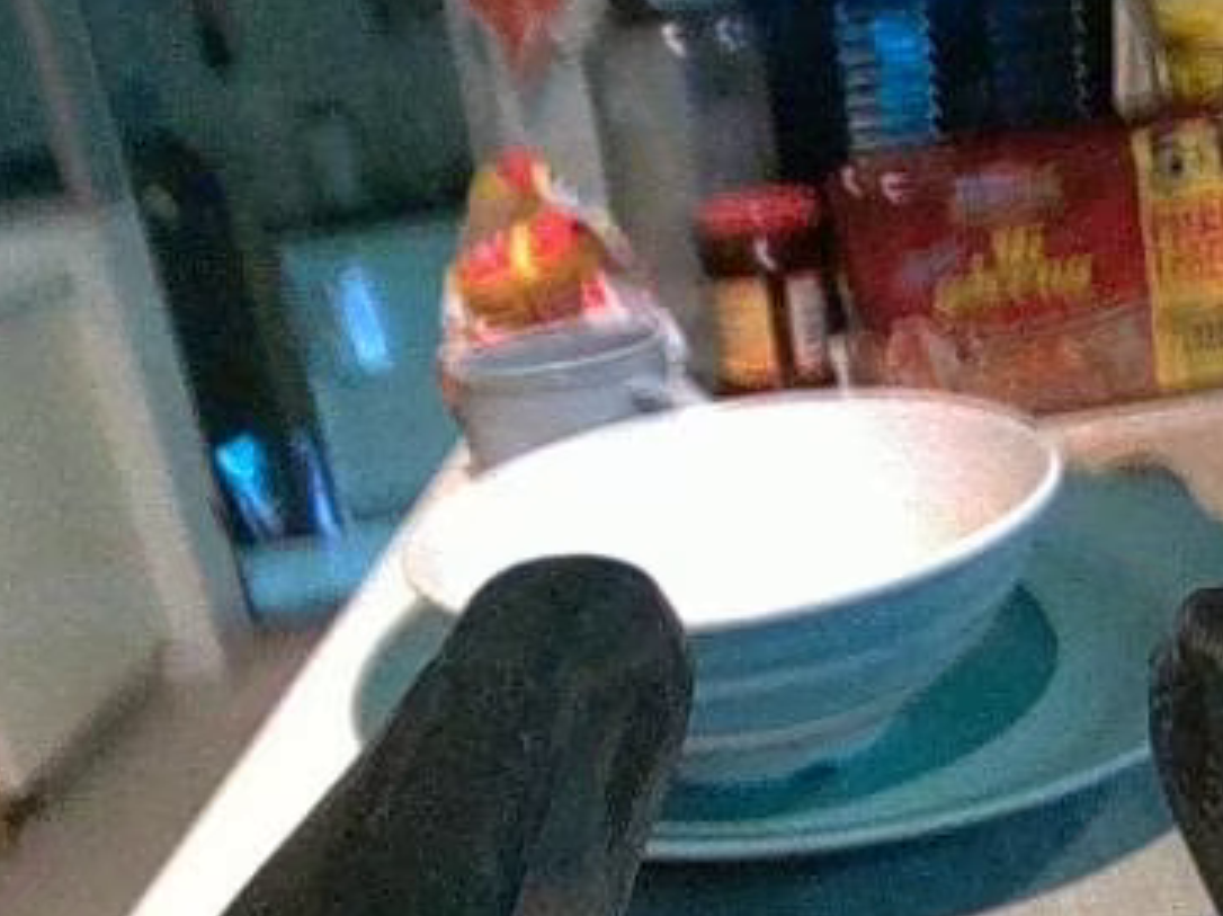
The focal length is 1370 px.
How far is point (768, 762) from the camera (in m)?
0.296
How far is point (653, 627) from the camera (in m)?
0.095
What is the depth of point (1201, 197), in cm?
56.8
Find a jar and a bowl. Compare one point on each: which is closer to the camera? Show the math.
Jar: pixel (761, 234), depth ≈ 61.9 cm
Bowl: pixel (836, 539), depth ≈ 37.6 cm
Depths: 37.6 < 61.9
Closer: bowl
